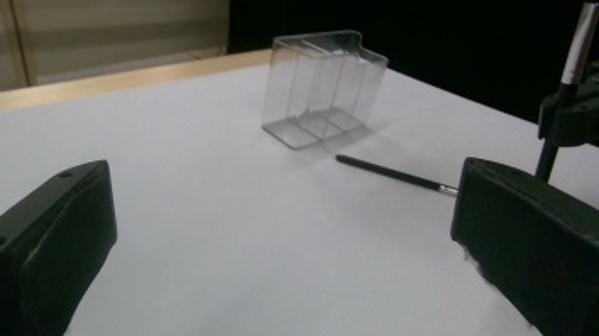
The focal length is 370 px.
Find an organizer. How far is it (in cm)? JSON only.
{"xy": [325, 71], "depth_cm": 34.4}
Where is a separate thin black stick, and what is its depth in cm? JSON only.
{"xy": [368, 166], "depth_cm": 36.6}
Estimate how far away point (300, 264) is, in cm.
25.6
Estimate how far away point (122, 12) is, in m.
1.488
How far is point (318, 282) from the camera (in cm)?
24.5
